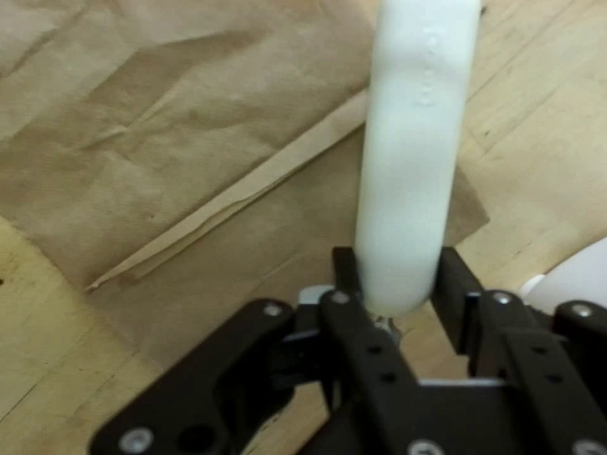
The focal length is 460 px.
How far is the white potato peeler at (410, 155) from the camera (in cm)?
14.2
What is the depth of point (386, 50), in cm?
13.5
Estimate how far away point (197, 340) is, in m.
0.223
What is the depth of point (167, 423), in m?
0.083
